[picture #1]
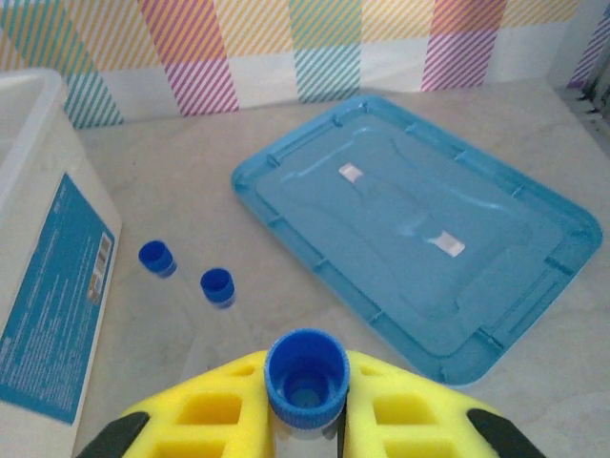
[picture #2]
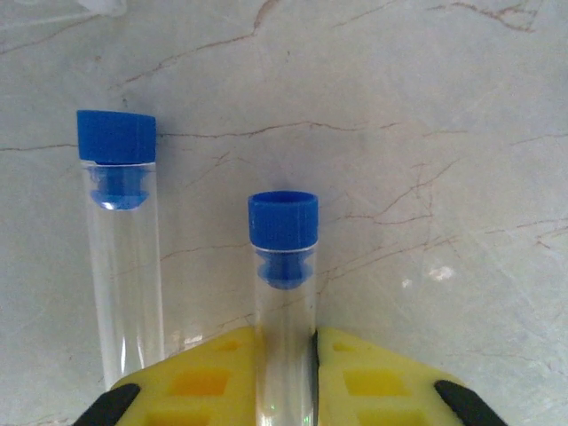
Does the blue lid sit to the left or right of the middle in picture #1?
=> Right
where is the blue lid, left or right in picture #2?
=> Left
